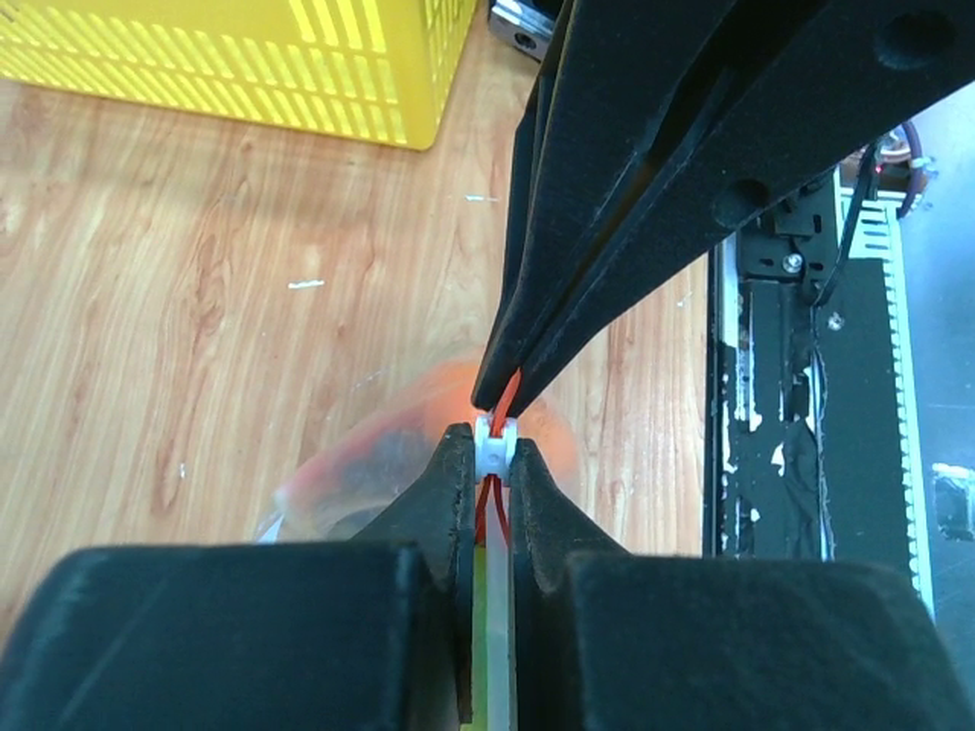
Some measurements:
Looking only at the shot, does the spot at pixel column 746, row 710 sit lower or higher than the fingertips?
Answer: The spot at pixel column 746, row 710 is lower in the shot.
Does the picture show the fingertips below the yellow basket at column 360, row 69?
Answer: Yes.
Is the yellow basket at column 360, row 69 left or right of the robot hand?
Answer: Left, no doubt.
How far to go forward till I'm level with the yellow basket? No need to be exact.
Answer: About 30 centimetres, forward only.
